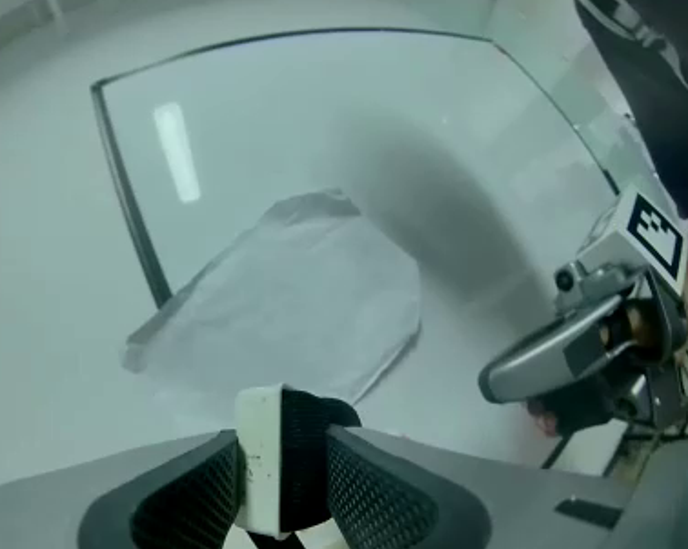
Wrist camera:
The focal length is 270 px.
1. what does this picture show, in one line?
A wide-angle view from a gripper pinching a black and white block, with a wrinkled white sheet on a shiny white surface and a second gripper-like device at right.
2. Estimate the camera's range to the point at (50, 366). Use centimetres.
17.2 centimeters.
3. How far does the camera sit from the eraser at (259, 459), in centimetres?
8.7 centimeters.
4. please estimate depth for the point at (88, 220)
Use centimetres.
23.2 centimeters.
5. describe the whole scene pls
A gripper at the bottom of the frame is holding a white and black block that looks like an eraser, in front of a glossy white surface with a dark edge line. A crumpled white sheet or cloth lies on that surface. On the right there's another gripper-like device with a black-and-white square marker mounted on it, and some dark clothing in the top corner.
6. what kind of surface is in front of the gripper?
A smooth, glossy white surface with a dark border and a light reflecting in it.
